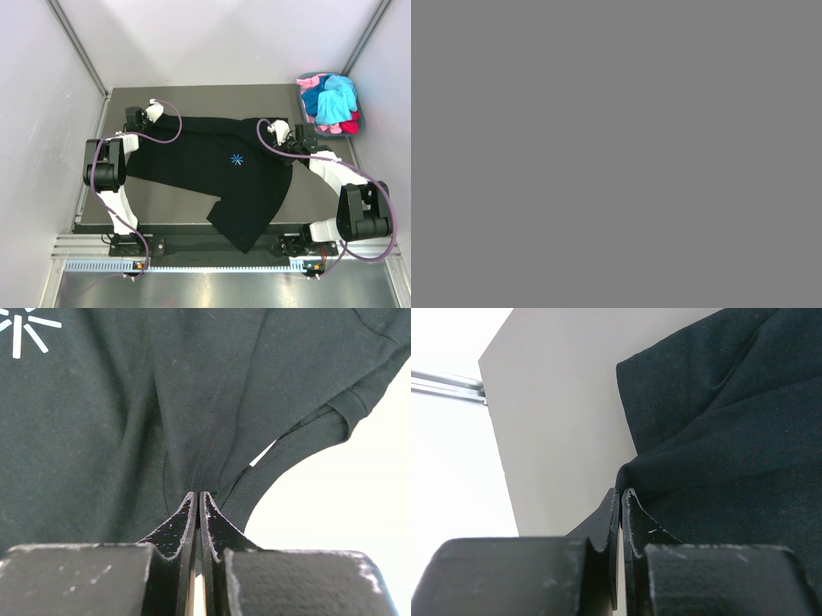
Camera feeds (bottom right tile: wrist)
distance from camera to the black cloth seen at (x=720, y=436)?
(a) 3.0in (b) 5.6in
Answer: b
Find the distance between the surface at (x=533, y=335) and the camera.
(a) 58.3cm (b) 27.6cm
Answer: b
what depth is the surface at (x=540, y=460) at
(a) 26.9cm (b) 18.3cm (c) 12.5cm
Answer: a
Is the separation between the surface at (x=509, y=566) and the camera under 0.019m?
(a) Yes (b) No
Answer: b
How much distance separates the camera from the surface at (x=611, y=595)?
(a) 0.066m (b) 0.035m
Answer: a
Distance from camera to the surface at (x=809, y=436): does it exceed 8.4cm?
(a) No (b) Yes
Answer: b
